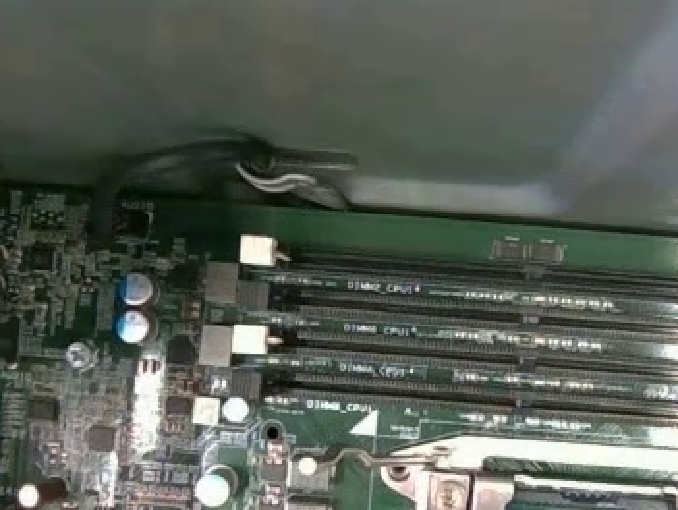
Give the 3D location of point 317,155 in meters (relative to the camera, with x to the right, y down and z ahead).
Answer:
(-0.004, -0.020, 0.164)

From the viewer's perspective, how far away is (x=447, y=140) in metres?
0.14

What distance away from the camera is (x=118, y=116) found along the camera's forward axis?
14.3 cm

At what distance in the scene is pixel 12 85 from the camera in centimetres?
12.9

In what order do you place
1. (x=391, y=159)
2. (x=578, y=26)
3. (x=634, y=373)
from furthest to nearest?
(x=634, y=373) → (x=391, y=159) → (x=578, y=26)

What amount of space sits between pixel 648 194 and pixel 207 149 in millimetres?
87

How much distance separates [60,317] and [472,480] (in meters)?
0.11

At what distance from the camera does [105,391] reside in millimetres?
194

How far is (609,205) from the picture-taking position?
0.550 feet

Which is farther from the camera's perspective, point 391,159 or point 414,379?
point 414,379

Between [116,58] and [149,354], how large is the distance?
0.319 ft

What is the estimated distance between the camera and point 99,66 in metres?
0.12

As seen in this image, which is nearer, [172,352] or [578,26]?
[578,26]

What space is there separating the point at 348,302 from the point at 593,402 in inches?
2.56

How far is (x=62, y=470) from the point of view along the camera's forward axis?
0.634 feet

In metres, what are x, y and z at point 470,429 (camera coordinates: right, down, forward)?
(0.032, 0.043, 0.183)

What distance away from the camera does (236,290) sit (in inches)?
7.38

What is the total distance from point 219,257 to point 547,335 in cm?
8.3

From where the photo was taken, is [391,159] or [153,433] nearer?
[391,159]

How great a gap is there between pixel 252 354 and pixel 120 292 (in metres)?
0.04

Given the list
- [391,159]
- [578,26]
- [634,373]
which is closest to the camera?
[578,26]

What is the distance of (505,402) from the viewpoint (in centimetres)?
18.3

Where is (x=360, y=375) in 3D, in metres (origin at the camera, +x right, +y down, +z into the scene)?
(0.005, 0.030, 0.188)
